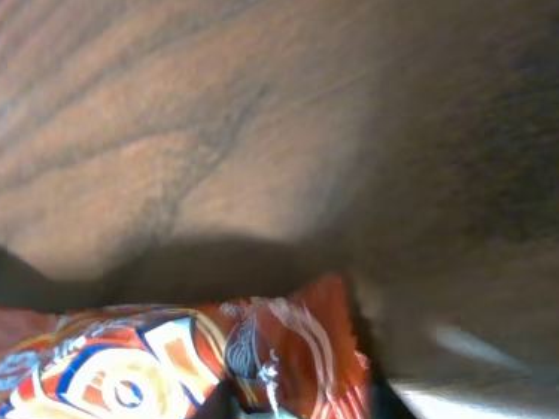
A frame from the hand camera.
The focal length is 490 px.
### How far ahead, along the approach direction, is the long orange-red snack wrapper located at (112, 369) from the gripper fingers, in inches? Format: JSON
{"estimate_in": 0.7}

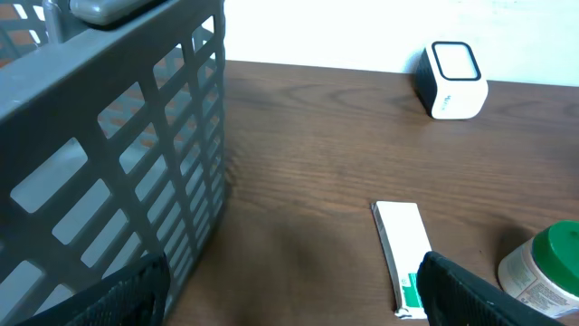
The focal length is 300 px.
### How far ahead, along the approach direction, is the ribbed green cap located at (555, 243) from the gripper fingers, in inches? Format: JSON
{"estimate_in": 5.1}

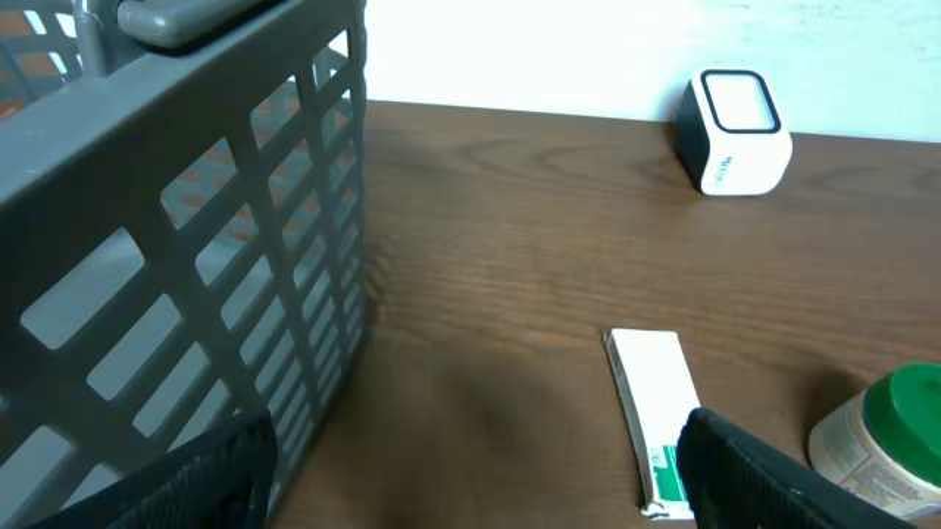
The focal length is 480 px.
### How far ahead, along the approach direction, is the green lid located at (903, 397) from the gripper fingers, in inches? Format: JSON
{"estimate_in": 5.1}

